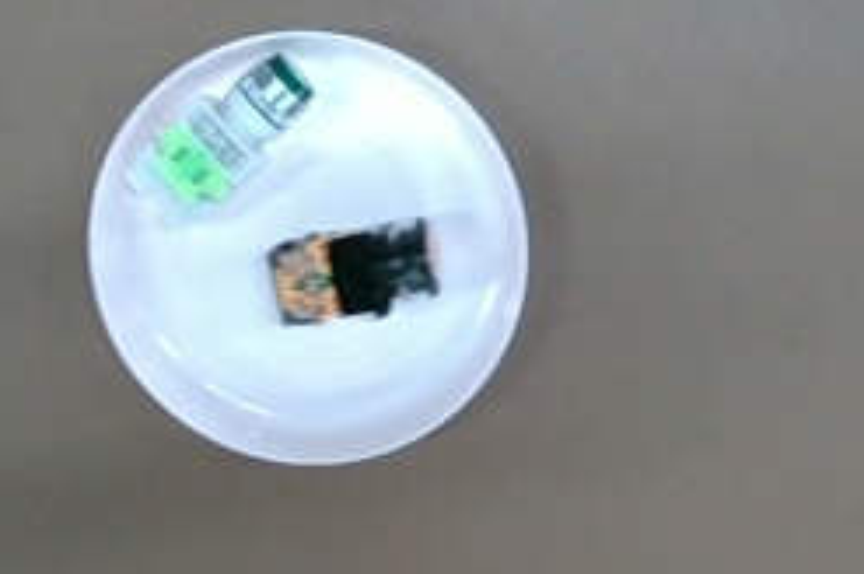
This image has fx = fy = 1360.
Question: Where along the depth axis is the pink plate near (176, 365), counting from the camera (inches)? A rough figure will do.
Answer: Approximately 23 in.

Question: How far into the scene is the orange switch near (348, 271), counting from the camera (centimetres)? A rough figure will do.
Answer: 56 cm or so.

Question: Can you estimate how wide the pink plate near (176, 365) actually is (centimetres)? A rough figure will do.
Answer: About 19 cm across.

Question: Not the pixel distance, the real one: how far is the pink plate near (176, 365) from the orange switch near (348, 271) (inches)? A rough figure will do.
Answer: Around 4 in, point to point.

